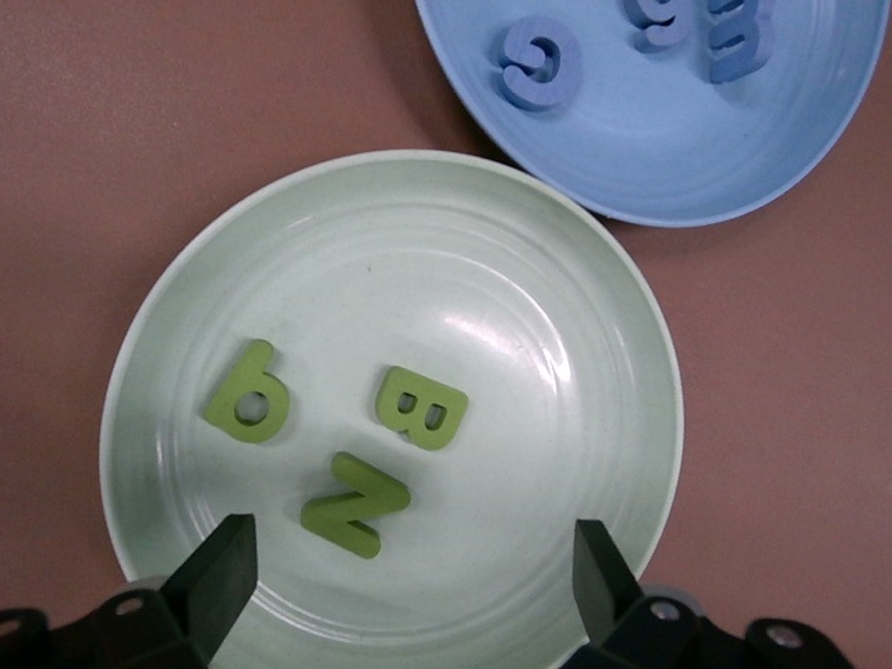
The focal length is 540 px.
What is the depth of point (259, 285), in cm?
18.2
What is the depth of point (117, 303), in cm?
17.8
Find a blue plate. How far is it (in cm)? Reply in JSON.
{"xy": [655, 145], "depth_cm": 21.8}
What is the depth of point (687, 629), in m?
0.100
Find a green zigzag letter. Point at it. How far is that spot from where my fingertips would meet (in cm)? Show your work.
Where the fingertips would meet: pixel (416, 544), depth ≈ 16.4 cm
Green zigzag letter: pixel (336, 516), depth ≈ 19.0 cm
Forward = object depth − fingertip depth = 19.0 − 16.4 = 2.6 cm
Right of the fingertips ≈ -3.0 cm
Down from the fingertips ≈ 0.0 cm
Straight-line distance = √(forward² + right² + down²) = √(2.6² + (-3.0)² + 0.0²) = 4.0 cm
